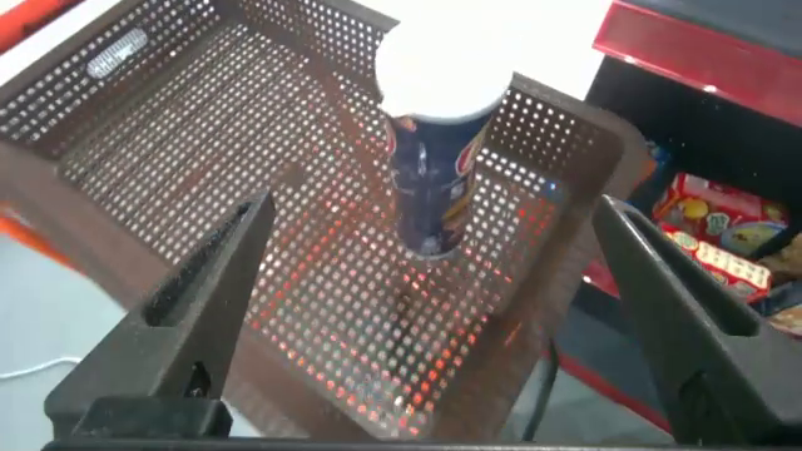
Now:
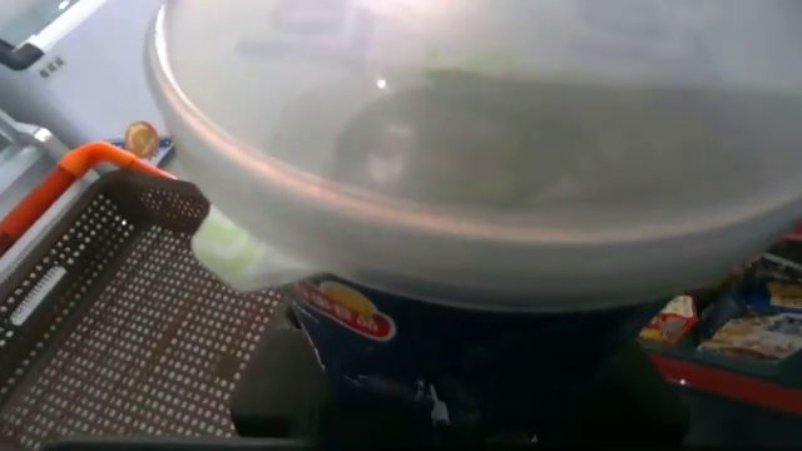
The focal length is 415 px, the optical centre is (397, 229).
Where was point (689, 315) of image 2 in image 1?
[762, 285]
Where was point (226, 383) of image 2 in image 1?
[291, 192]
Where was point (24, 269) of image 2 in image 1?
[109, 18]
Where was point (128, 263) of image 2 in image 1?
[207, 54]
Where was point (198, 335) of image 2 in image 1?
[268, 142]
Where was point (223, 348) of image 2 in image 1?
[294, 159]
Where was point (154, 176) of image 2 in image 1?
out of view
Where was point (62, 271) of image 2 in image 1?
[143, 35]
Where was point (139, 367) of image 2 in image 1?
[204, 155]
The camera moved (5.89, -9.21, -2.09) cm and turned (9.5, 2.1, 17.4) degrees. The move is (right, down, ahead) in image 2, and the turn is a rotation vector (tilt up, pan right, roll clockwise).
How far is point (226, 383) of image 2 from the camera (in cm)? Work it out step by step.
Match in image 1: (291, 192)
Lens distortion: small
With the camera's turn undone = (291, 192) rotated by (-9.5, -2.1, -17.4) degrees = (278, 296)
Shift in y = 296 − 383 = -87 px
Pixels from centre = 296 − 229 = 67 px
Depth = (focal length × move down − pixels from centre × move ahead) ÷ shift = (415 × (-9.21) − 67 × (-2.09)) ÷ (-87) = (-3822.15 − (-140.03)) ÷ (-87) = -3682.12 ÷ (-87) = 42.3 cm
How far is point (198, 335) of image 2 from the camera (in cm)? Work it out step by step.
Match in image 1: (268, 142)
Lens distortion: small
With the camera's turn undone = (268, 142) rotated by (-9.5, -2.1, -17.4) degrees = (243, 255)
Shift in y = 255 − 335 = -80 px
Pixels from centre = 255 − 229 = 26 px
Depth = (focal length × move down − pixels from centre × move ahead) ÷ shift = (415 × (-9.21) − 26 × (-2.09)) ÷ (-80) = (-3822.15 − (-54.34)) ÷ (-80) = -3767.81 ÷ (-80) = 47.1 cm
